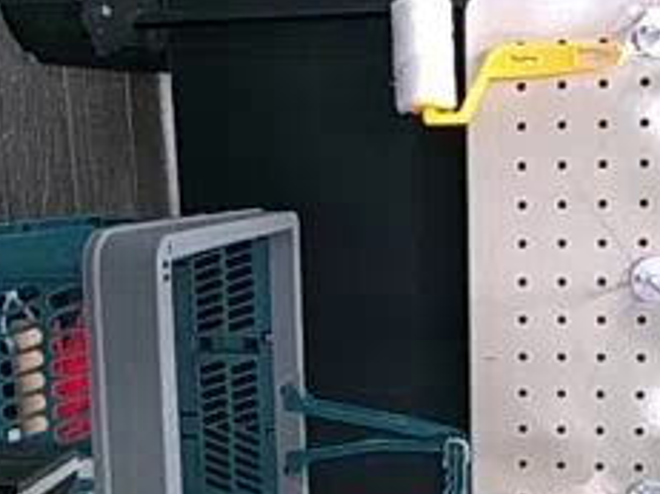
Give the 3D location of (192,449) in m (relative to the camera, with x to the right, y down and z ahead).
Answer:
(-0.097, 0.146, 0.459)

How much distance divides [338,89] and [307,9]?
6.9 cm

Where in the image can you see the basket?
(187, 381)

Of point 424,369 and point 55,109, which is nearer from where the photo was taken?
point 55,109

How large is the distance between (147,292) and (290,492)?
256mm

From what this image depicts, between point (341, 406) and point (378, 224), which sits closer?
point (341, 406)

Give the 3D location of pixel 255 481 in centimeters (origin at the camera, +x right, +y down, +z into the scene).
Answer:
(-5.1, 16.4, 44.3)

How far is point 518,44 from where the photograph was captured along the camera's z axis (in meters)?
0.430

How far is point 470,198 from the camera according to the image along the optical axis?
46.1 cm

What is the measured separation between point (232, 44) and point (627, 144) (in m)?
0.333

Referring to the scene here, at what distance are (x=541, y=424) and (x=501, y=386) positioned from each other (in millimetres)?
42

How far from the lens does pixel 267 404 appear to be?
1.419 ft

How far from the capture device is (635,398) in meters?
0.454

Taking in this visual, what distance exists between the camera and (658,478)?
0.459m

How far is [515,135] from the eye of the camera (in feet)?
1.462

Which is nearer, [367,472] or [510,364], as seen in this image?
[510,364]

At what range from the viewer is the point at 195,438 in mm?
458

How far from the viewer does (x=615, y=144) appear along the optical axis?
431 mm
